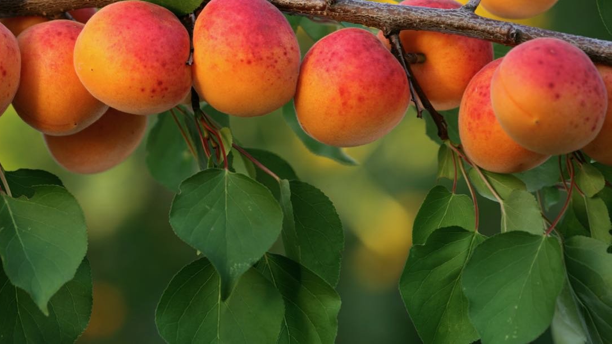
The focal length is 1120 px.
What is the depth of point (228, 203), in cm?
45.9
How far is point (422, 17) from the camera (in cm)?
49.3
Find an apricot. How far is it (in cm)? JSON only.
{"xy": [245, 55], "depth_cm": 46.7}
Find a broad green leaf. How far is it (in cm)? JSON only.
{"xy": [226, 220], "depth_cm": 45.1}
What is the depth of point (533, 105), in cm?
43.3
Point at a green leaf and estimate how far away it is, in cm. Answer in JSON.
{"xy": [37, 239], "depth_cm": 45.5}
